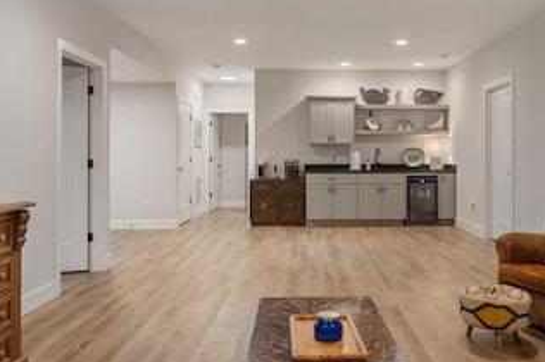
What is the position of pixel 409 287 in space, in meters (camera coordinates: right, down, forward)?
(1.22, 0.93, 4.54)

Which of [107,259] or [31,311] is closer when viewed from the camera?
[31,311]

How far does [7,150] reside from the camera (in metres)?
3.70

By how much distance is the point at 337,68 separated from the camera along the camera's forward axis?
28.3ft

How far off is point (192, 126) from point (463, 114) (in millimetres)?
4606

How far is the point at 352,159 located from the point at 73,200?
14.7 feet

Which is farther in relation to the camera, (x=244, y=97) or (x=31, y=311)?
(x=244, y=97)

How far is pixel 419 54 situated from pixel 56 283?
5498 millimetres

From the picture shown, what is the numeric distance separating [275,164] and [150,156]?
2.03 m

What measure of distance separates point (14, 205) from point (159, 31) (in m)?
3.96

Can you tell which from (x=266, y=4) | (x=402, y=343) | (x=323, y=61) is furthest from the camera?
(x=323, y=61)

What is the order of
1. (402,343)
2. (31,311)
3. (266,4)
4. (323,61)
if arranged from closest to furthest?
(402,343) → (31,311) → (266,4) → (323,61)

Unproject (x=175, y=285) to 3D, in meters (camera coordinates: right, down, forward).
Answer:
(-0.84, 0.92, 4.82)

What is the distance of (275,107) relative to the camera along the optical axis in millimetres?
8862

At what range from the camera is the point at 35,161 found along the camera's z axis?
13.3ft

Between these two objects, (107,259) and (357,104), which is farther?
(357,104)

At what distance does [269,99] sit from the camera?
349 inches

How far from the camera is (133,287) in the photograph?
4.80 m

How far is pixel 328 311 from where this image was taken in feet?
7.92

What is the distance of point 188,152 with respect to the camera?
30.2ft

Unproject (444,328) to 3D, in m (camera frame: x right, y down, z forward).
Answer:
(1.16, 0.98, 3.44)

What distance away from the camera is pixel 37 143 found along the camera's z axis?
408 centimetres

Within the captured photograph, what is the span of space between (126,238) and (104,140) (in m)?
2.46
